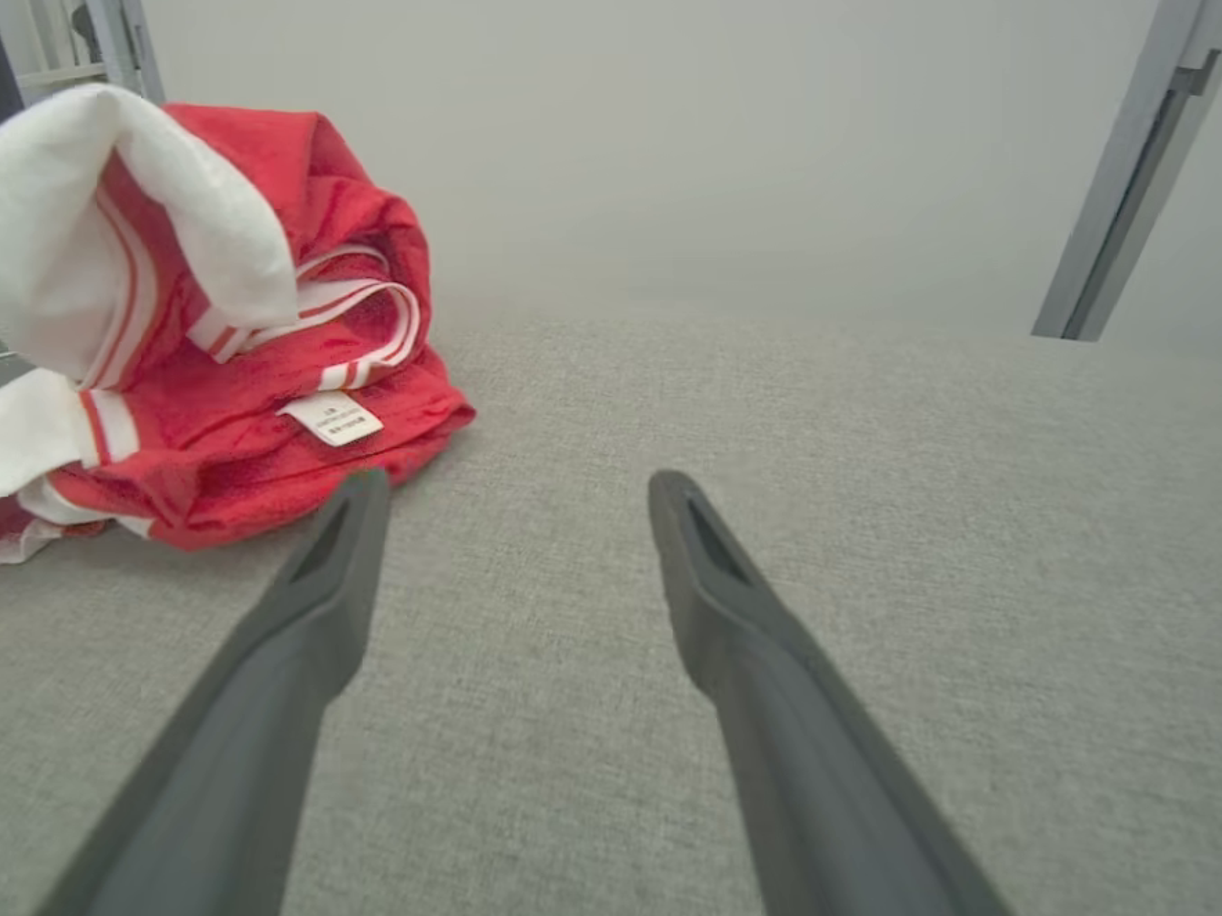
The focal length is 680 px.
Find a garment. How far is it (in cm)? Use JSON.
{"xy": [186, 320], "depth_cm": 24.0}
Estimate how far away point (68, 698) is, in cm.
20.6
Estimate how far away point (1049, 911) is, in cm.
14.5
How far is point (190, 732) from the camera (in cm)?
6.4
